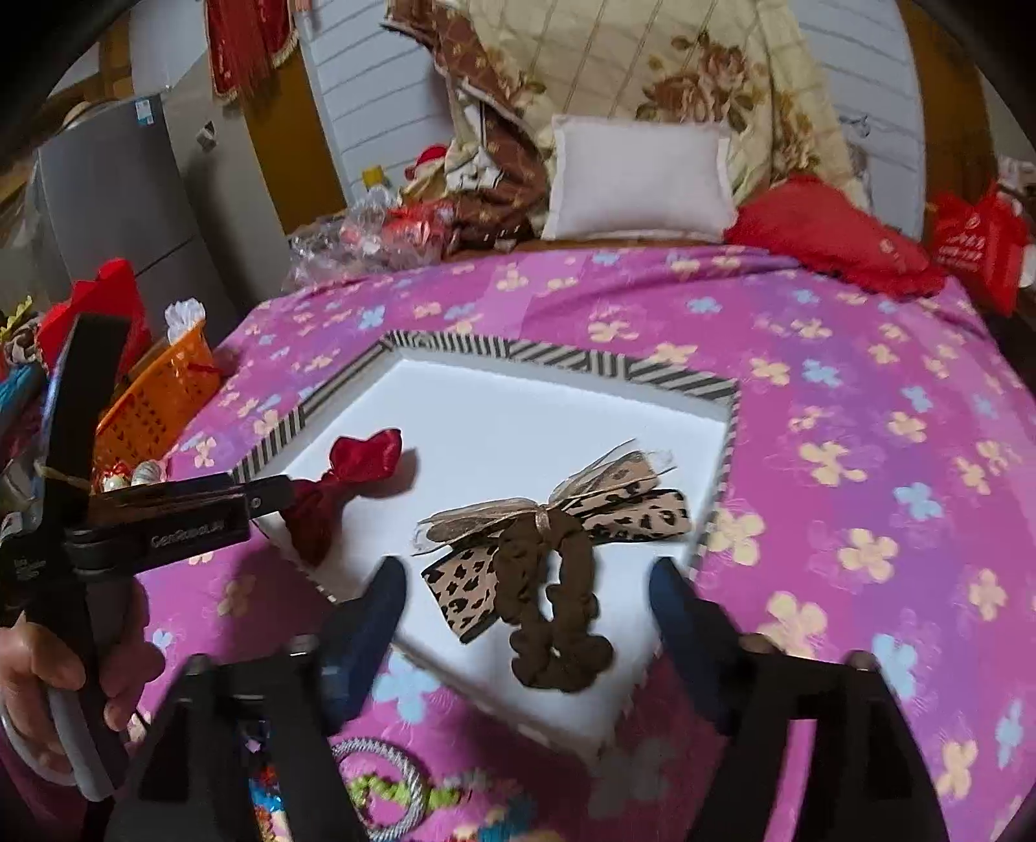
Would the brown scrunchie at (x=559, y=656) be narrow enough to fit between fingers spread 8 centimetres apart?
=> yes
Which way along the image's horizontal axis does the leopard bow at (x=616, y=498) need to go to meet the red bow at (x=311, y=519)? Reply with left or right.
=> left
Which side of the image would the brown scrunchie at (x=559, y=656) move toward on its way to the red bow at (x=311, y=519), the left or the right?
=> left
